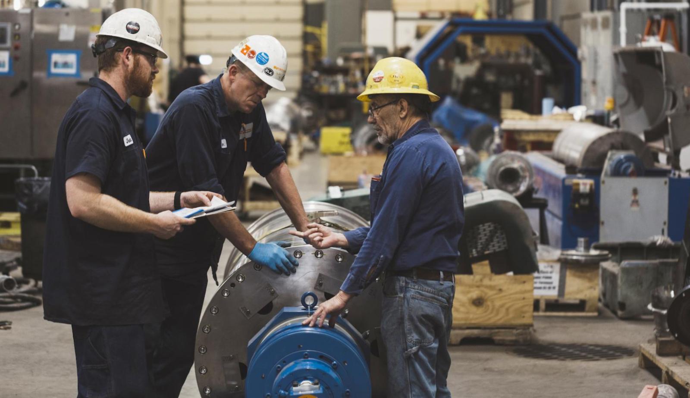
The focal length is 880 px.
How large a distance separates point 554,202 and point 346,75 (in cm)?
1243

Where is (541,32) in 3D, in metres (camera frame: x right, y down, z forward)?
(2.44, -2.06, 10.87)

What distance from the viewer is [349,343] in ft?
9.98

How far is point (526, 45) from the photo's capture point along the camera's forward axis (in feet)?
44.6

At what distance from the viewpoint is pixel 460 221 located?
314cm

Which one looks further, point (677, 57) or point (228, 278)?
point (677, 57)

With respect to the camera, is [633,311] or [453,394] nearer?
[453,394]

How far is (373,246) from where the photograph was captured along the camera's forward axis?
3.03m

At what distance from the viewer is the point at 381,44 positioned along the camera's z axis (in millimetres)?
18812

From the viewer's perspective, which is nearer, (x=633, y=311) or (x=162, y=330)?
(x=162, y=330)

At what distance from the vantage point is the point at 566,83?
11.3 metres

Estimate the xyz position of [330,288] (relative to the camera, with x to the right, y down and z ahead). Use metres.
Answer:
(-0.05, 0.34, 3.32)

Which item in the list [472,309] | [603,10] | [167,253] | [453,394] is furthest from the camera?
[603,10]

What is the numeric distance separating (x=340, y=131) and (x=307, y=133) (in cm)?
400

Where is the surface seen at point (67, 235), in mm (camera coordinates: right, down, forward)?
(-917, 119, 2891)

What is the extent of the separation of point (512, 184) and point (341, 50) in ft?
41.1

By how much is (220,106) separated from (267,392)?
1128 mm

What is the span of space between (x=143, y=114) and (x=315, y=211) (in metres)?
7.53

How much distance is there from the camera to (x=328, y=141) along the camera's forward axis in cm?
1588

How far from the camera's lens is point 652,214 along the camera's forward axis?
6.87 m

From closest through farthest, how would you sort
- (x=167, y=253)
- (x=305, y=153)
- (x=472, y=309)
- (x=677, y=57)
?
(x=167, y=253) < (x=472, y=309) < (x=677, y=57) < (x=305, y=153)

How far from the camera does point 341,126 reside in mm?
17016

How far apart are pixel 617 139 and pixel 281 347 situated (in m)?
4.80
